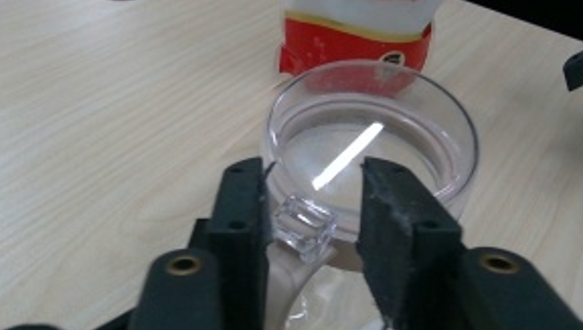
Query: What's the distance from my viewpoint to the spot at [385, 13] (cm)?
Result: 29.1 centimeters
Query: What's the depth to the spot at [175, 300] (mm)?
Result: 66 millimeters
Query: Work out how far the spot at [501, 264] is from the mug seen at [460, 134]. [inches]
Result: 4.3 inches
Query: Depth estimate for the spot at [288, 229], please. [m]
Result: 0.128 meters
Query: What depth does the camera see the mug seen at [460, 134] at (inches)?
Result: 6.9 inches
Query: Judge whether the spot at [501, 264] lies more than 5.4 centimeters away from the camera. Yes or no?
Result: yes
